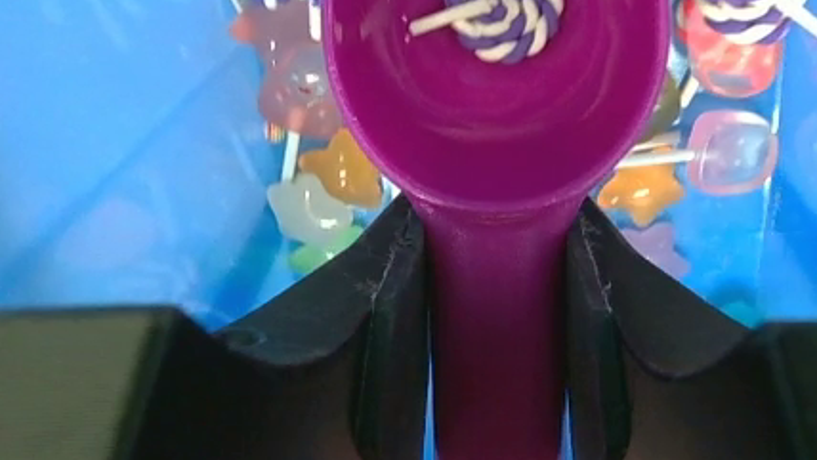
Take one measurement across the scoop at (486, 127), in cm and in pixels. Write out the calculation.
Real span ≈ 4.7 cm
Endpoints: (351, 129), (643, 126)
Span in pixels = √((643 - 351)² + (129 - 126)²) = 292 px
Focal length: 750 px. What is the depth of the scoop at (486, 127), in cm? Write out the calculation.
Distance = focal length × real span / span in pixels = 750 × 4.7 / 292 = 12.1 cm
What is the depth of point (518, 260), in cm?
11.6
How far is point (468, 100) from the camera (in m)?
0.13
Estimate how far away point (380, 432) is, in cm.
8.3
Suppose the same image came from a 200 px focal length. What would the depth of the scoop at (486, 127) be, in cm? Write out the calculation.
Distance = focal length × real span / span in pixels = 200 × 4.7 / 292 = 3.2 cm
